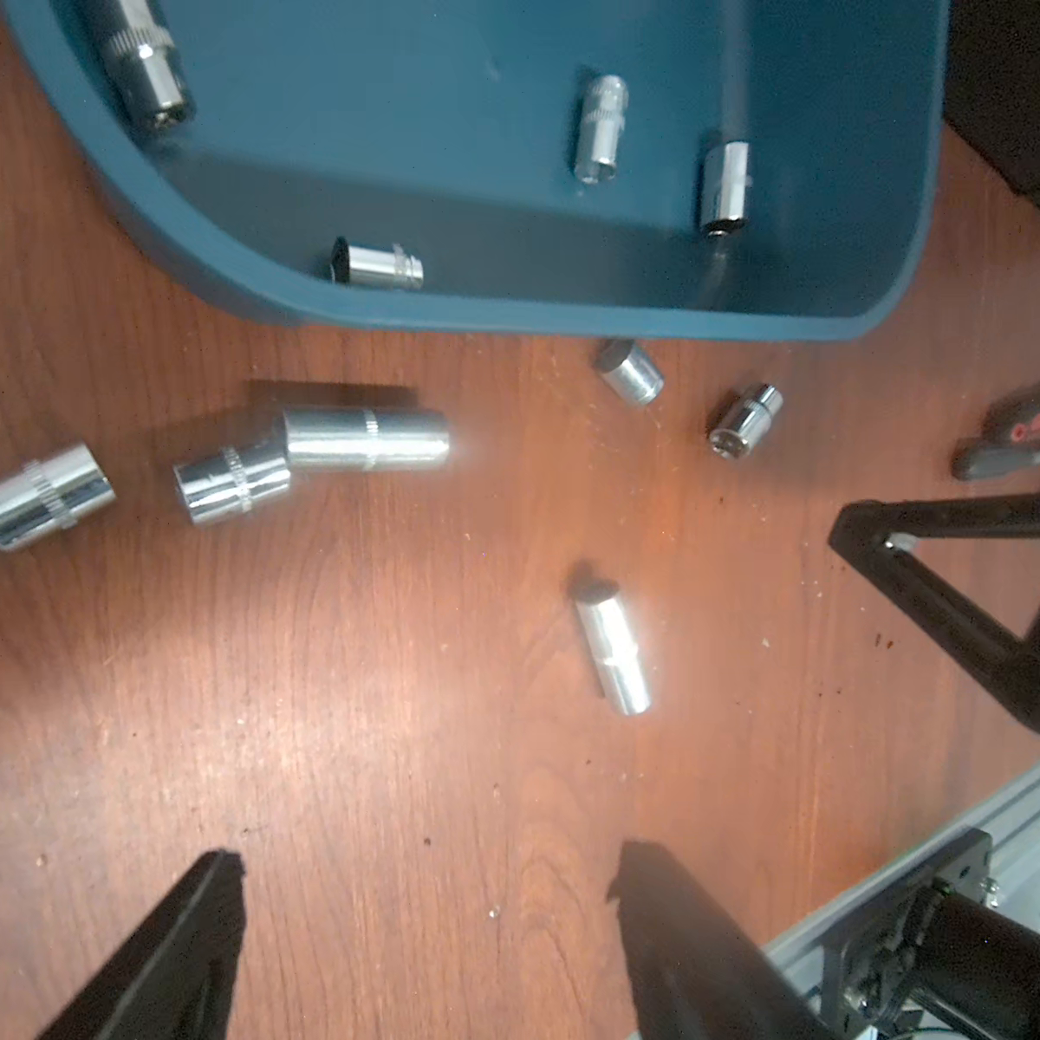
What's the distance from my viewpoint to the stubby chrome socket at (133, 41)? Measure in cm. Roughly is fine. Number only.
12
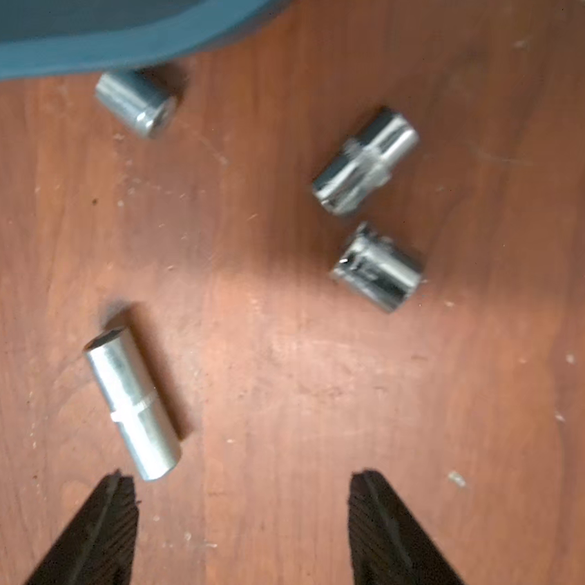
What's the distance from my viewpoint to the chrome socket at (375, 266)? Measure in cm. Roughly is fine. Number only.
13
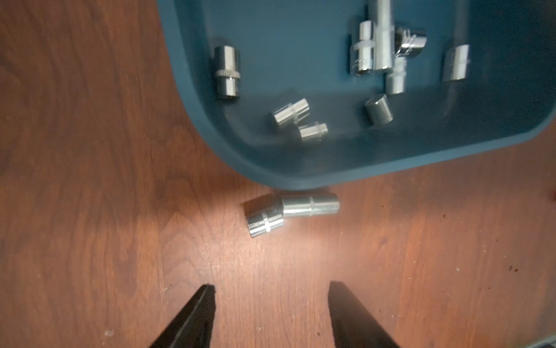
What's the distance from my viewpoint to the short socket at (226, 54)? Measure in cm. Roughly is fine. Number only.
12
